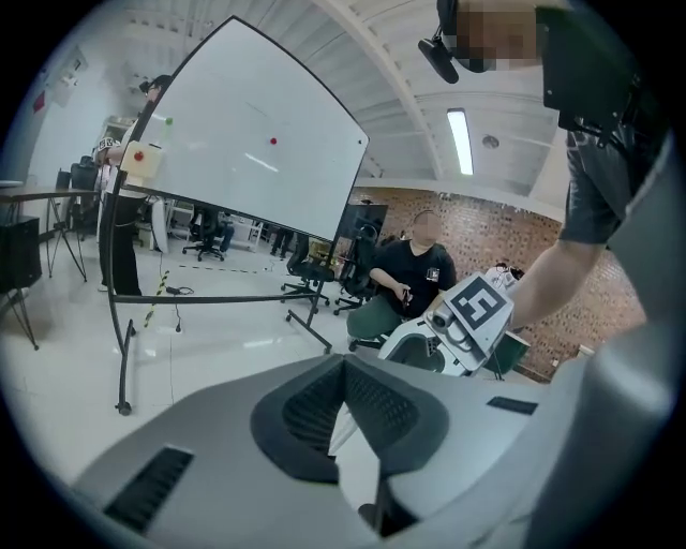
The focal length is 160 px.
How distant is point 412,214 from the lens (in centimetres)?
388.3

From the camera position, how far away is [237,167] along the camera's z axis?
652 mm

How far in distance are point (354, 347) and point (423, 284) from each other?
1032mm

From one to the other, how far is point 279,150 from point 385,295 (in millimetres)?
1316

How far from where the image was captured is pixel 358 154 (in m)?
1.293

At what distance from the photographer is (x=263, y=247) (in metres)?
5.182

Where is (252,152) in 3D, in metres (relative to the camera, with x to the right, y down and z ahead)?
(-0.494, -0.625, 0.676)

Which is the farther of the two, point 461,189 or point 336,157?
point 461,189

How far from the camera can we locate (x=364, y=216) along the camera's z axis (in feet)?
11.978

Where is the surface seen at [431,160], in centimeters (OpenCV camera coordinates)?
(188.1, -242.0, 290.4)

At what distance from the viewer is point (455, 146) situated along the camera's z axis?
2.420 m

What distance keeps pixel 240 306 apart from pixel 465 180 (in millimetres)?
5038

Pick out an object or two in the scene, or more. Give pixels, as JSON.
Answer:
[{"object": "black stand", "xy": [117, 311]}]

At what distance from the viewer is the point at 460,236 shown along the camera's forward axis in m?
3.165

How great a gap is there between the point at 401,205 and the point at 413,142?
161.9 cm

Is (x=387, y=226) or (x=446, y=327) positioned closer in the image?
(x=446, y=327)

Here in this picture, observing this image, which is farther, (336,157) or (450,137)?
(450,137)

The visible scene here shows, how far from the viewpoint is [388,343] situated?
24.9 cm
